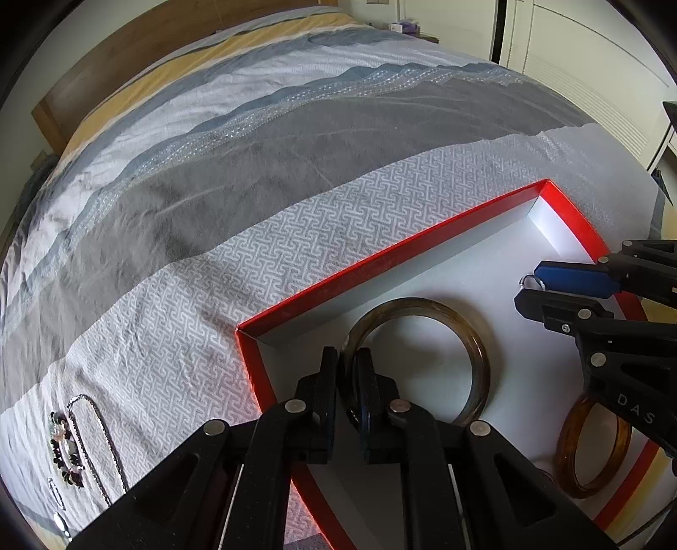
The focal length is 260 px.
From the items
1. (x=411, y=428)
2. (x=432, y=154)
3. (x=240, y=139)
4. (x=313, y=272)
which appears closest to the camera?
(x=411, y=428)

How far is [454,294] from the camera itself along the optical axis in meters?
0.132

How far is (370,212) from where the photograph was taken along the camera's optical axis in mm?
158

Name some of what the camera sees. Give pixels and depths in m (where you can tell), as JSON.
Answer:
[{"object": "amber bangle", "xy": [592, 448]}, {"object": "wooden headboard", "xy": [127, 63]}, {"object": "white floor", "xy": [469, 285], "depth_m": 0.133}, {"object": "beaded bracelet", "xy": [72, 444]}, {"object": "small silver ring", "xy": [531, 281]}, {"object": "dark olive bangle", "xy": [478, 359]}]

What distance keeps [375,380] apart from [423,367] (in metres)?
0.037

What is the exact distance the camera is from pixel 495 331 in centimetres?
12.2

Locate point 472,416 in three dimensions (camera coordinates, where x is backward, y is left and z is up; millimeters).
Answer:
(-102, -61, -60)

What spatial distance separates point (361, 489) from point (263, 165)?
0.233 meters

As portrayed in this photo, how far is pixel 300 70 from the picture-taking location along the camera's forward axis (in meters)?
0.333

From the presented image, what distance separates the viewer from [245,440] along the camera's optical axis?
0.066 meters

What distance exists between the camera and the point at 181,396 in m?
0.116

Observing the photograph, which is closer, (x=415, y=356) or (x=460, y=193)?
(x=415, y=356)

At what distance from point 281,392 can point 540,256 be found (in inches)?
6.90

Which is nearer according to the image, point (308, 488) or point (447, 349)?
point (308, 488)

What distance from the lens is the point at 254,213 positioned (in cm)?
16.8

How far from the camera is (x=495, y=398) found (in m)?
0.108

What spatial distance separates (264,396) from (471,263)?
127 millimetres

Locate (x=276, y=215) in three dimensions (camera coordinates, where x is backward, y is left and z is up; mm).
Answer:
(-165, 45, 48)
